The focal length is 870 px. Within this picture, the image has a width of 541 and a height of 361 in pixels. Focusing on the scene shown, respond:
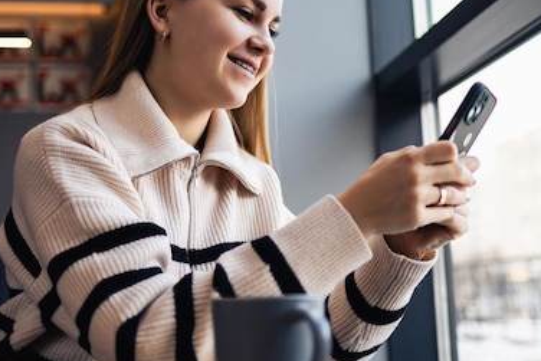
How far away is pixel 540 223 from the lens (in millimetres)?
1657

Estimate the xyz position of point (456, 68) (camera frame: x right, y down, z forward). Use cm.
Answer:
(40, -24, 186)

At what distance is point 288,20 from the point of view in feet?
7.10

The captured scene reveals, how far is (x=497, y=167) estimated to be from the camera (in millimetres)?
1828

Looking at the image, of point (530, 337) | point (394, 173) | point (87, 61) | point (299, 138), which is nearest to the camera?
point (394, 173)

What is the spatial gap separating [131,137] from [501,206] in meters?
0.94

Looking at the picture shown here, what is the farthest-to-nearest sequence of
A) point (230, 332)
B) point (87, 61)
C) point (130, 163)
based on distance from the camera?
point (87, 61) → point (130, 163) → point (230, 332)

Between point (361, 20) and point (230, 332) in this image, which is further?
point (361, 20)

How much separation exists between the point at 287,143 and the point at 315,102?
127 millimetres

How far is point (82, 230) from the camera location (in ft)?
3.18

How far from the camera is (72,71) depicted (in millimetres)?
7142

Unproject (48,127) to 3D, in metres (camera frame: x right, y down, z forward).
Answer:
(-0.28, -0.07, 1.11)

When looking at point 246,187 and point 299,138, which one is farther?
point 299,138

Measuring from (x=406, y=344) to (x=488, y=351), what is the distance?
9.9 inches

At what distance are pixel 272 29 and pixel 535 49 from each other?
60 centimetres

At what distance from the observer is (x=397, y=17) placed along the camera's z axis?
2.19 metres

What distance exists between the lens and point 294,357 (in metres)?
0.65

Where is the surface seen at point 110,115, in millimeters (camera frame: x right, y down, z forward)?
(-222, -90, 1199)

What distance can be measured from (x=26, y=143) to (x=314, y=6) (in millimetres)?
1212

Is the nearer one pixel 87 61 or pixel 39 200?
pixel 39 200

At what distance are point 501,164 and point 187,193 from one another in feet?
2.85

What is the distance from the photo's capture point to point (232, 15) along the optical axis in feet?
4.09

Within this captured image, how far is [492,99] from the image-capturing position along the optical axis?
93 centimetres
